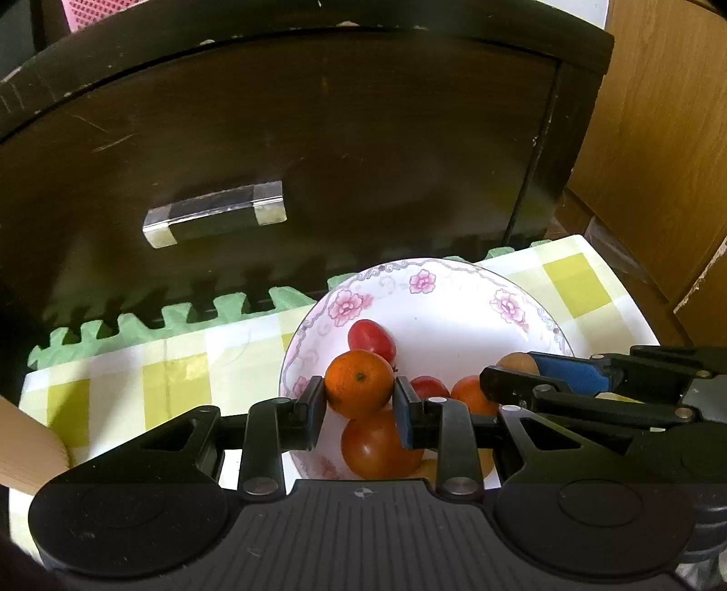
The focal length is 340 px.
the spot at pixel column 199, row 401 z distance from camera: 20.7 cm
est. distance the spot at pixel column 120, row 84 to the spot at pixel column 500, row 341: 28.6 cm
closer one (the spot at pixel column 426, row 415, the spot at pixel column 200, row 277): the spot at pixel column 426, row 415
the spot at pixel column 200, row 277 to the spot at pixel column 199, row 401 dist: 9.2 cm
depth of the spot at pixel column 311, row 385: 13.8 cm
